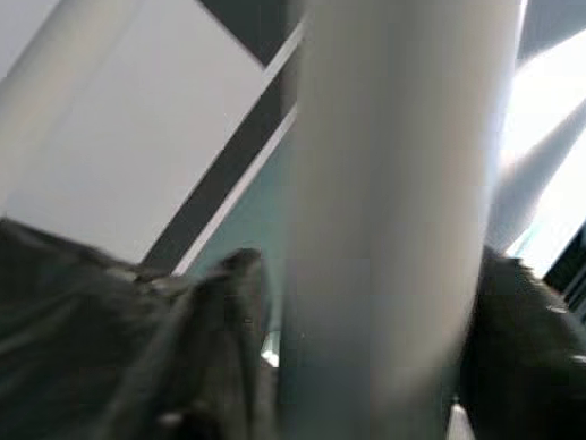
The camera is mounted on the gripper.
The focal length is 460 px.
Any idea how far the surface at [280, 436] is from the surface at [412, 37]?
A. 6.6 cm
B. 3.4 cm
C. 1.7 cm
A. 6.6 cm
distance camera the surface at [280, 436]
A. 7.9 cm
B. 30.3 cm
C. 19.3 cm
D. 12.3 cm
A. 7.9 cm
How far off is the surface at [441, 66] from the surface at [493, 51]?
0.9 cm
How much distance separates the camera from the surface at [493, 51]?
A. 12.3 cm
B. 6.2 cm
B. 6.2 cm
